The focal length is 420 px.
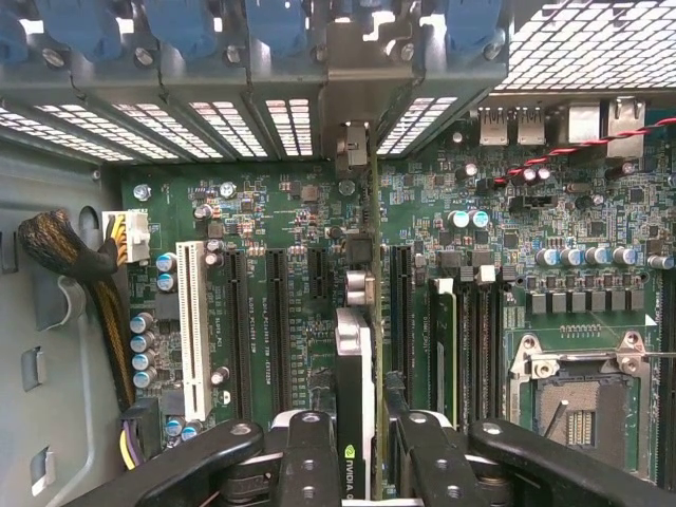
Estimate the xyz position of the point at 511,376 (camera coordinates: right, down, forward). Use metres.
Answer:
(0.091, 0.061, 0.215)

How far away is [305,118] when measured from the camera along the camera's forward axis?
0.426 feet

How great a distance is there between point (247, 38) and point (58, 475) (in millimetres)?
175

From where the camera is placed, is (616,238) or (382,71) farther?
(616,238)

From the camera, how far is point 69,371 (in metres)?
0.169

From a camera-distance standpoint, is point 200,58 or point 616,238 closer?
point 200,58

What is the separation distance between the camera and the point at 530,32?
0.392ft

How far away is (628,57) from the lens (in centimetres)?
14.0

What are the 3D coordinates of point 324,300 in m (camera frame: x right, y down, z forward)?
(-0.006, 0.021, 0.210)

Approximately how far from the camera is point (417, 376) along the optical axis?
21.3 cm

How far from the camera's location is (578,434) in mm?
218

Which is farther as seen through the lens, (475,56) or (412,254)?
(412,254)

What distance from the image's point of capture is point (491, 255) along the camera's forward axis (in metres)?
0.211

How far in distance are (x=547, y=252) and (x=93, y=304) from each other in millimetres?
218

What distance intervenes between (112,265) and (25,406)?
56mm

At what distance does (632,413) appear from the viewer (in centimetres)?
21.9

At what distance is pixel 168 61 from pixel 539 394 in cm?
22.0

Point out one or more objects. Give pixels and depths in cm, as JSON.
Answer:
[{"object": "gpu", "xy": [359, 348], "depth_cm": 13.9}, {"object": "motherboard", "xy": [285, 222], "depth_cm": 20.7}]
